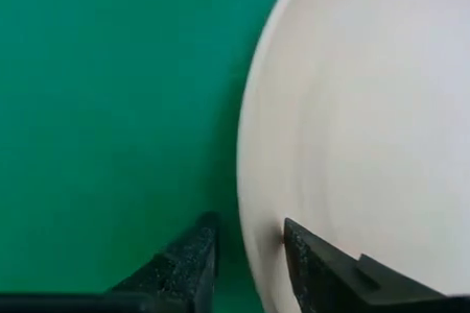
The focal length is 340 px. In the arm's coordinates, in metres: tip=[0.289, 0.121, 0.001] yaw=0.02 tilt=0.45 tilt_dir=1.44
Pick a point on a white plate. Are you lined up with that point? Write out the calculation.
White plate: pixel (392, 153)
Spot straight below the gripper: (246, 222)
Gap right in the image ≈ 0.052 m
Gap up in the image ≈ 0.023 m
Image right, in the arm's axes = (cos(yaw), sin(yaw)) = (cos(0.02), sin(0.02)) = (1.000, 0.020)
Image up, in the arm's axes = (-sin(yaw), cos(yaw)) = (-0.020, 1.000)
Move = gap right × image right + gap up × image up = 0.052 × (1.000, 0.020) + 0.023 × (-0.020, 1.000) = (0.052, 0.024) m
Goal = tip + move = (0.289, 0.121) + (0.052, 0.024) = (0.341, 0.145) m
Distance to move = √(0.052² + 0.024²) = 0.057 m
Lined up (within 0.02 m)? 0.057 ≥ 0.02, so no
